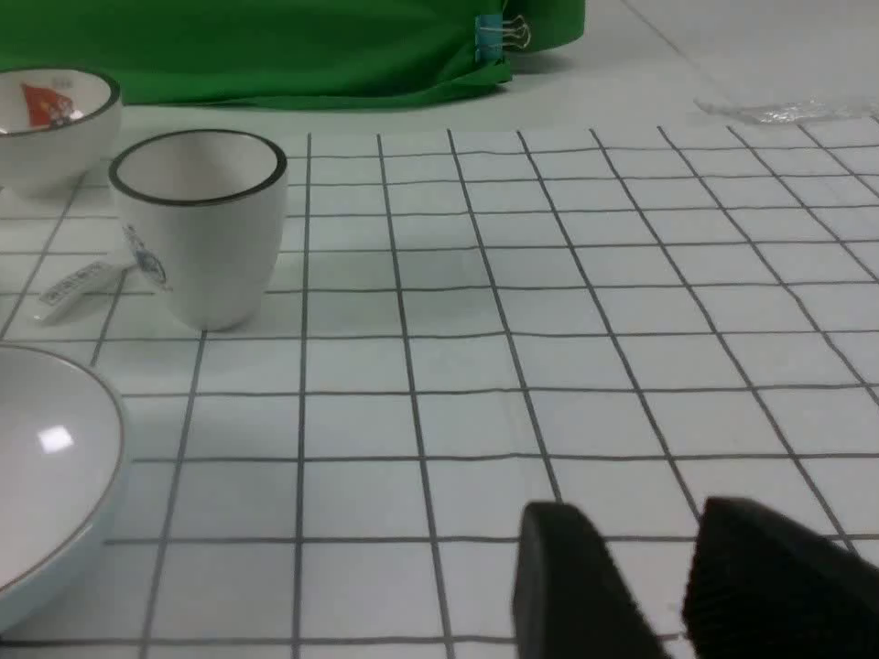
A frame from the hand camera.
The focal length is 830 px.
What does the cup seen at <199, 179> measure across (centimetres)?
6.9 cm.
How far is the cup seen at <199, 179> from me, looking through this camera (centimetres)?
40.5 cm.
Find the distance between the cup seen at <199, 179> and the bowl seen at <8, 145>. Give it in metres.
0.133 m.
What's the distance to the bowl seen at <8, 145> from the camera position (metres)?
0.464 m.
